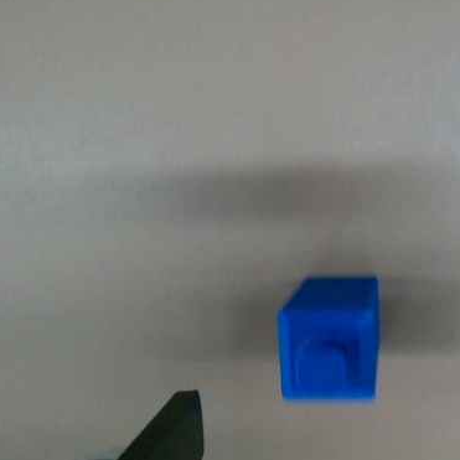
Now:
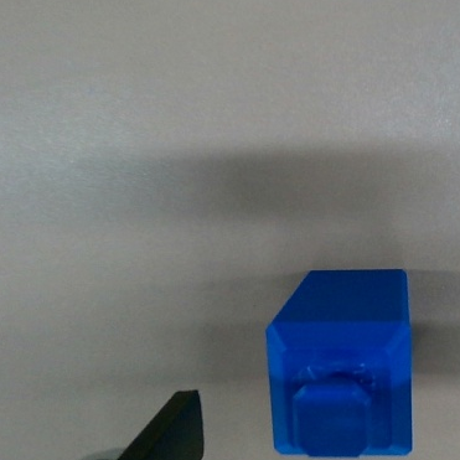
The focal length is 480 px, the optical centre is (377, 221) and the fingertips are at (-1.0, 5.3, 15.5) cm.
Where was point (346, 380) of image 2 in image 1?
[330, 348]
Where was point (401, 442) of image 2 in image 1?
[367, 389]
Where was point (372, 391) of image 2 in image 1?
[348, 355]
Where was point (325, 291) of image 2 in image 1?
[319, 290]
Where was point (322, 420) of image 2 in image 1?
[314, 375]
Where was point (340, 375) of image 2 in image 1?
[327, 344]
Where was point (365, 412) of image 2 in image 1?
[342, 369]
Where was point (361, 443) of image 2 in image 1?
[340, 389]
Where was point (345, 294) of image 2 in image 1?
[331, 290]
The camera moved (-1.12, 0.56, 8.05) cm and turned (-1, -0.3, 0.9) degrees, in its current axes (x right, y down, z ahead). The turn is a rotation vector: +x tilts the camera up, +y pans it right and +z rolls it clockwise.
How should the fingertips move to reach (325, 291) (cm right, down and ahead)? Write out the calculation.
In image 1: (319, 290)
Lens distortion: small
Without the rotation = (319, 290) rotated by (1, 0.3, -0.9) degrees = (323, 282)
Disparity in y = 282 − 291 = -9 px, too small to triangulate
Depth ≈ 18.7 cm
Right of the camera = (x − centre x) × depth ÷ focal length = (325 − 377) × 18.7 ÷ 480 = -2.0 cm
Down from the camera = (y − centre y) × depth ÷ focal length = (291 − 221) × 18.7 ÷ 480 = 2.7 cm
From the fingertips = (right, down, depth) − fingertips = (-2.0, 2.7, 18.7) − (-1.0, 5.3, 15.5) = (-1.0, -2.6, 3.2) cm
Between the fingers? no
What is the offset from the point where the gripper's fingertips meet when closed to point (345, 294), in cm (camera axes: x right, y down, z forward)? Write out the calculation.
In image 1: (331, 290)
Lens distortion: small
Without the rotation = (331, 290) rotated by (1, 0.3, -0.9) degrees = (335, 282)
Disparity in y = 282 − 294 = -12 px
Pixels from centre = 282 − 221 = 61 px
Depth = (focal length × move down − pixels from centre × move ahead) ÷ disparity = (480 × 0.56 − 61 × 8.05) ÷ (-12) = (268.8 − 491.05) ÷ (-12) = -222.25 ÷ (-12) = 18.5 cm
Right of the camera = (x − centre x) × depth ÷ focal length = (345 − 377) × 18.5 ÷ 480 = -1.2 cm
Down from the camera = (y − centre y) × depth ÷ focal length = (294 − 221) × 18.5 ÷ 480 = 2.8 cm
From the fingertips = (right, down, depth) − fingertips = (-1.2, 2.8, 18.5) − (-1.0, 5.3, 15.5) = (-0.2, -2.5, 3.0) cm
Between the fingers? no
